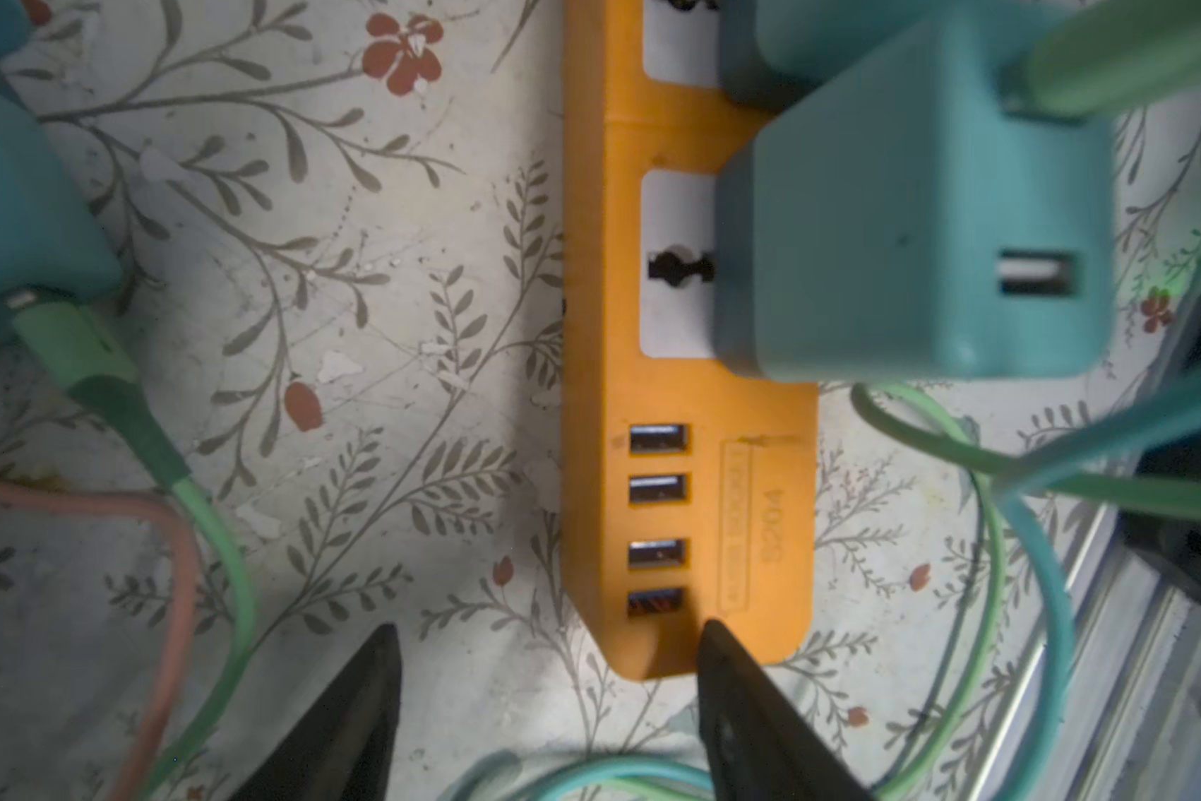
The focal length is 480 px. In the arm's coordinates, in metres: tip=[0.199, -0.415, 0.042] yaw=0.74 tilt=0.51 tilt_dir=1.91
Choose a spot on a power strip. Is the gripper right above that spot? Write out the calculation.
Power strip: pixel (688, 443)
Where the gripper would land: (524, 590)
Error right in the image ≈ 0.029 m
Error up in the image ≈ 0.037 m
Image right, in the arm's axes = (cos(yaw), sin(yaw)) = (cos(0.74), sin(0.74)) = (0.738, 0.674)
Image up, in the arm's axes = (-sin(yaw), cos(yaw)) = (-0.674, 0.738)
Move = error right × image right + error up × image up = 0.029 × (0.738, 0.674) + 0.037 × (-0.674, 0.738) = (-0.004, 0.047) m
Goal = tip + move = (0.199, -0.415) + (-0.004, 0.047) = (0.195, -0.368) m
Length of the move = √((-0.004)² + 0.047²) = 0.047 m
Lined up (within 0.02 m)? 0.047 ≥ 0.02, so no
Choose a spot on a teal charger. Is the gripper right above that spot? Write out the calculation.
Teal charger: pixel (914, 216)
Where the gripper would land: (524, 590)
Error right in the image ≈ 0.034 m
Error up in the image ≈ 0.068 m
Image right, in the arm's axes = (cos(yaw), sin(yaw)) = (cos(0.74), sin(0.74)) = (0.738, 0.674)
Image up, in the arm's axes = (-sin(yaw), cos(yaw)) = (-0.674, 0.738)
Move = error right × image right + error up × image up = 0.034 × (0.738, 0.674) + 0.068 × (-0.674, 0.738) = (-0.021, 0.073) m
Goal = tip + move = (0.199, -0.415) + (-0.021, 0.073) = (0.178, -0.342) m
Length of the move = √((-0.021)² + 0.073²) = 0.076 m
Lined up (within 0.02 m)? 0.076 ≥ 0.02, so no
